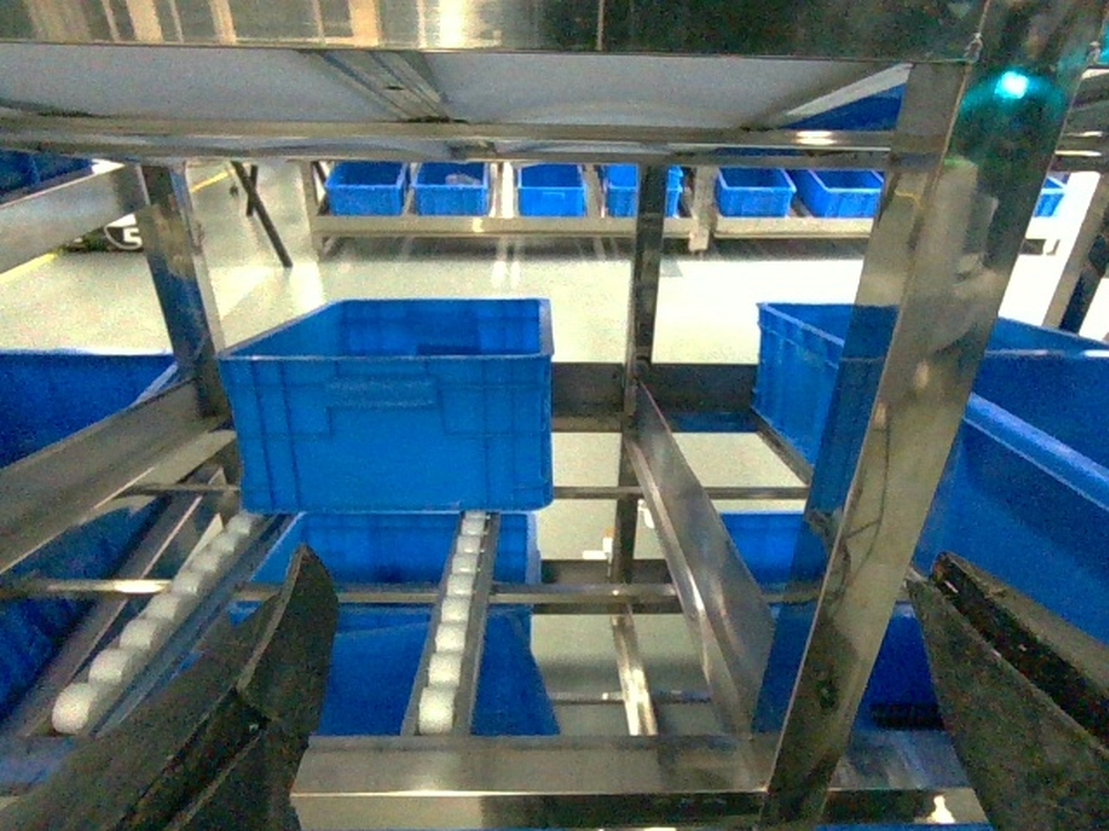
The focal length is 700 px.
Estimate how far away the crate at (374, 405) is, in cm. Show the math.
True size ≈ 30.2 cm
Opposite edges: (231, 405), (550, 405)
Size in the image = 550 − 231 = 319 px
Depth = focal length × true size / size in the image = 700 × 30.2 / 319 = 66.3 cm
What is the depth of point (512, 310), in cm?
106.6
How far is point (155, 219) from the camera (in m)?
0.916
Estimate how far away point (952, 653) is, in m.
0.090
